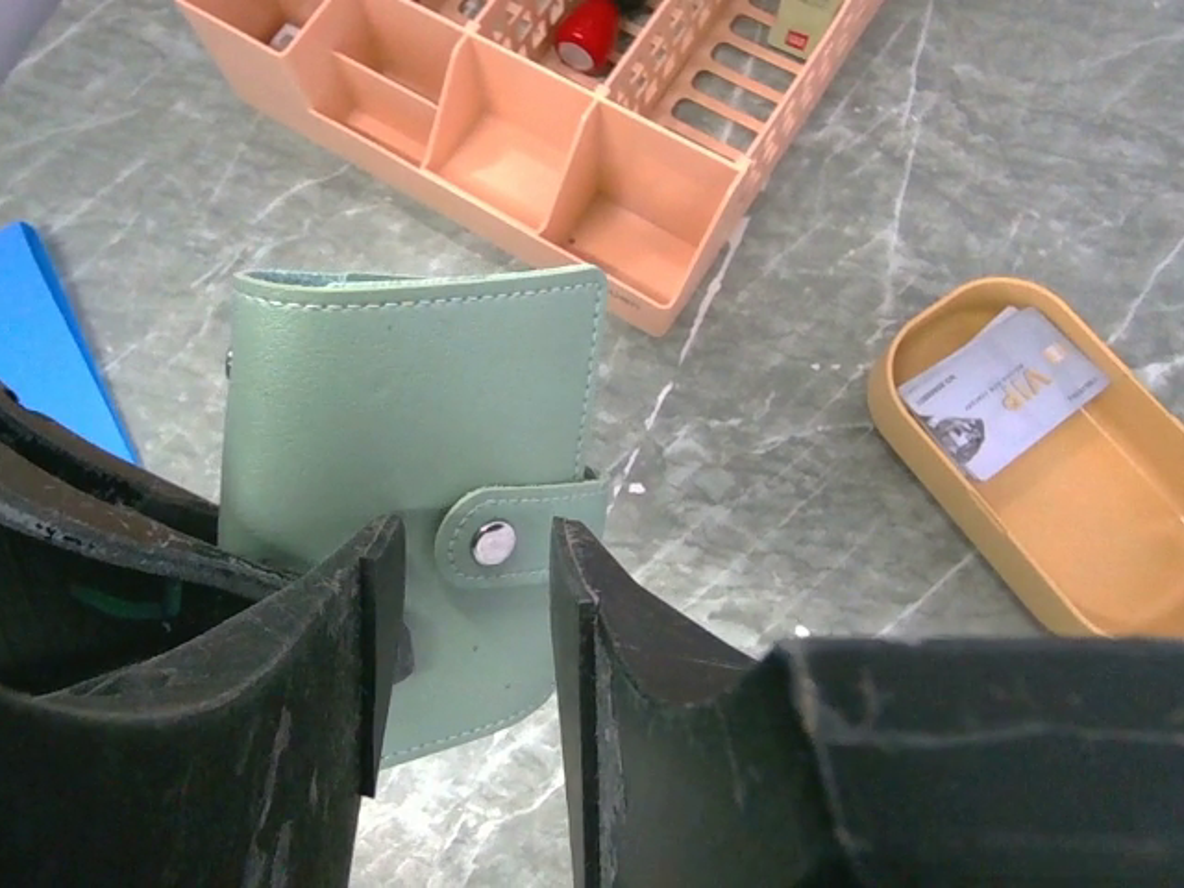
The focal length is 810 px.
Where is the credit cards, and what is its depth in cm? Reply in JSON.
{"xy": [1012, 389], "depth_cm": 40.2}
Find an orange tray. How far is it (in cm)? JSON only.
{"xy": [1170, 555], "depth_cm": 39.9}
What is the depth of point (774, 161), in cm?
47.2
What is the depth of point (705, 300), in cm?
46.4
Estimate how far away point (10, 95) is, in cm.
55.2
